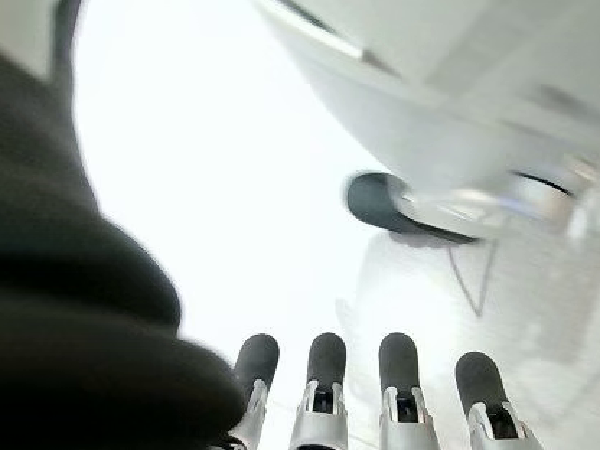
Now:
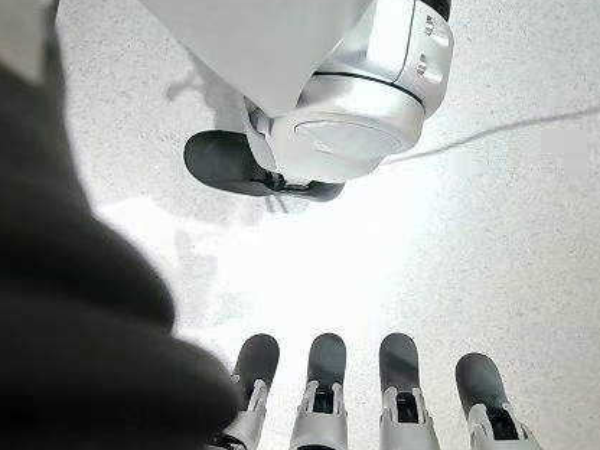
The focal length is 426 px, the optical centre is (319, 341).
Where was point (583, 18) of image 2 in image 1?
out of view
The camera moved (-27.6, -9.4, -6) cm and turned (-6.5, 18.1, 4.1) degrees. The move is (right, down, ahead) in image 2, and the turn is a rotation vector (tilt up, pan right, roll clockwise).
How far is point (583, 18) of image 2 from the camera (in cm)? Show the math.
Same point in image 1: out of view, so can't triangulate
Depth ≈ 53.0 cm
